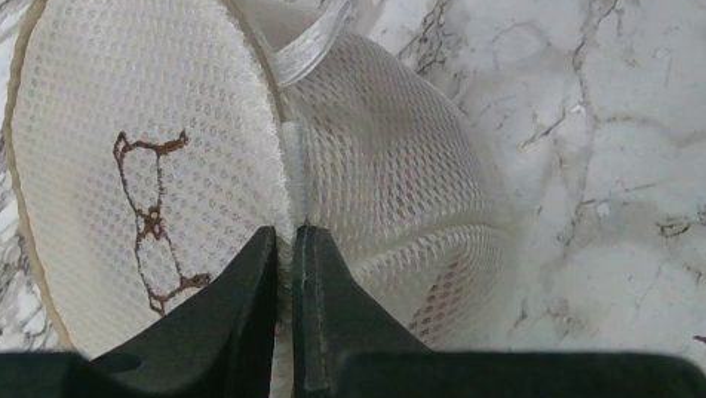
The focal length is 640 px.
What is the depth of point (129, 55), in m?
0.181
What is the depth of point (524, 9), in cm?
33.2
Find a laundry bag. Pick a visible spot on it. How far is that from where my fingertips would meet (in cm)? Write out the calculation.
Where the fingertips would meet: pixel (288, 241), depth: about 14.9 cm
Laundry bag: pixel (215, 119), depth: about 16.1 cm
Forward = object depth - fingertip depth = 16.1 - 14.9 = 1.2 cm
Right of the fingertips: about -1.9 cm
Down from the fingertips: about -2.9 cm
Distance = sqrt(forward^2 + right^2 + down^2) = sqrt(1.2^2 + (-1.9)^2 + (-2.9)^2) = 3.7 cm
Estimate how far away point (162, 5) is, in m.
0.172
